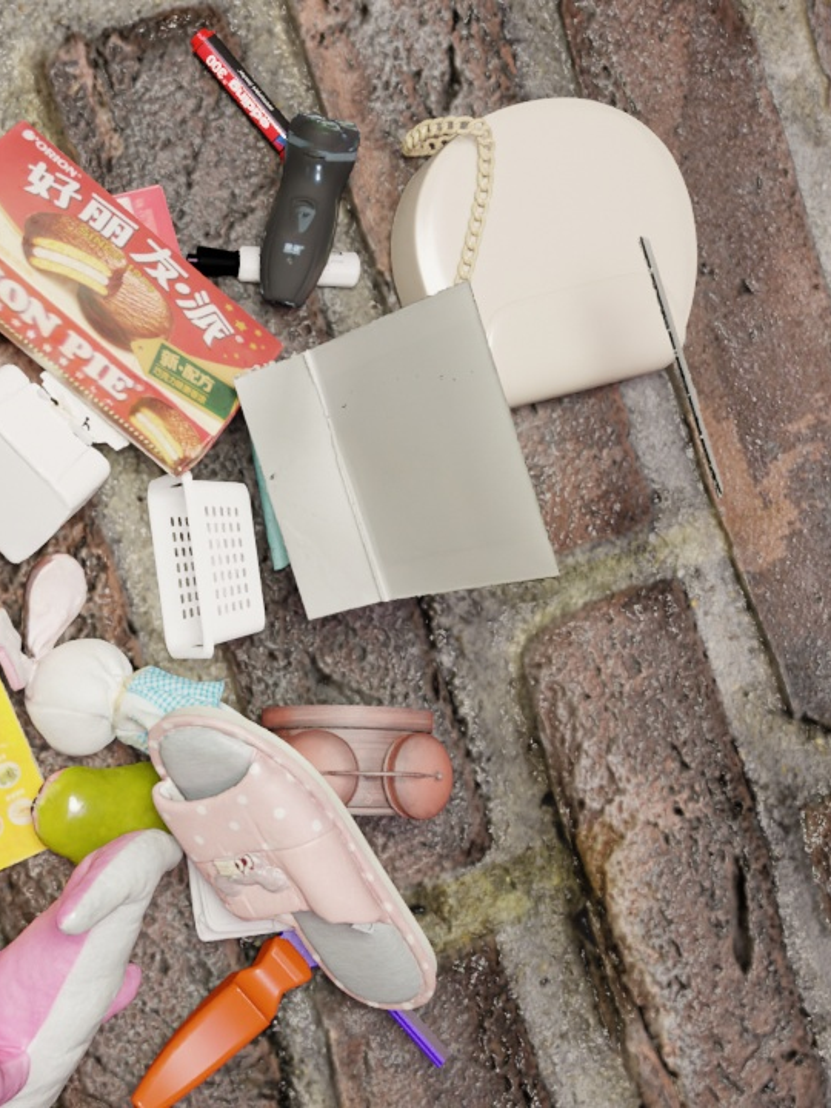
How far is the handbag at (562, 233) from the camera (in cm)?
102.3
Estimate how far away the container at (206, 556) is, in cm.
98.4
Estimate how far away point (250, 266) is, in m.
1.014
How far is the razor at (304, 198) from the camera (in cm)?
99.2
